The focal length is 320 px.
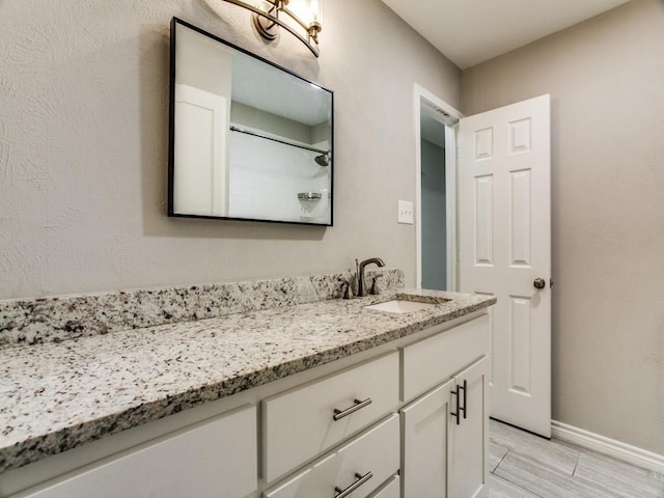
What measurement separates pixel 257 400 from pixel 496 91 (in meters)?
2.43

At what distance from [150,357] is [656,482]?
7.42 feet

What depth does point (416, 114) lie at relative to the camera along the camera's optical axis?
1.90 metres

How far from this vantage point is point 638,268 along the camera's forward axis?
167 centimetres

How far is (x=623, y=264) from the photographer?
5.63 feet

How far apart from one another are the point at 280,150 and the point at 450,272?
5.45 ft

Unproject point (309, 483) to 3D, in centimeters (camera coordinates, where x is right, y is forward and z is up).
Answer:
(-4, 65, -47)

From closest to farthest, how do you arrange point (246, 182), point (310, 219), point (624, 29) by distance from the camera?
point (246, 182) → point (310, 219) → point (624, 29)

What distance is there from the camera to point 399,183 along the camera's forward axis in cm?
180

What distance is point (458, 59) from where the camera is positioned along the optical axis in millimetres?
2223

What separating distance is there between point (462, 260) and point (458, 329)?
47.1 inches

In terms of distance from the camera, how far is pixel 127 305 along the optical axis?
0.84 meters

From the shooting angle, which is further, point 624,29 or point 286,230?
point 624,29

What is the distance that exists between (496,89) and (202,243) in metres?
2.18

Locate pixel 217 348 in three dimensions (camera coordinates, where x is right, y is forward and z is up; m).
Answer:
(-0.24, 0.68, -0.21)

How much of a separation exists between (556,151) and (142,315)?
227 centimetres

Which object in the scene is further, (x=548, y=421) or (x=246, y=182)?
(x=548, y=421)

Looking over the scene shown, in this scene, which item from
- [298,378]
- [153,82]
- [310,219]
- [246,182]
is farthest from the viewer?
[310,219]

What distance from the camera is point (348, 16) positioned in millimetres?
1515

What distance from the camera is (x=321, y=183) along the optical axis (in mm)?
1344

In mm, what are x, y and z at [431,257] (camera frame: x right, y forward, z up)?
(1279, 4184, -114)

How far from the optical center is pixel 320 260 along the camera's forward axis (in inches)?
53.9

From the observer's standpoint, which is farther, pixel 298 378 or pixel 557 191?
pixel 557 191
